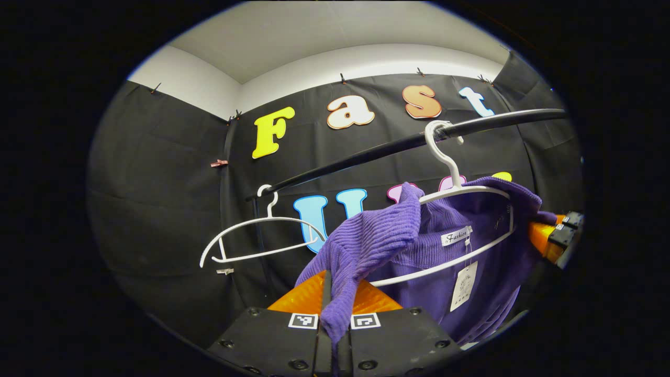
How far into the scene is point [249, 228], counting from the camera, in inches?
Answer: About 31.8 in from the camera.
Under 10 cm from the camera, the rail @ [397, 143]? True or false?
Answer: false
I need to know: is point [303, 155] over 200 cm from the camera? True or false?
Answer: false
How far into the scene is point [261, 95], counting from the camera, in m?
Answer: Looks like 1.287 m.
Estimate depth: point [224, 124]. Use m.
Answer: I'd say 0.978 m.
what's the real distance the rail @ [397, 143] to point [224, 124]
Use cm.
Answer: It's about 128.7 cm.
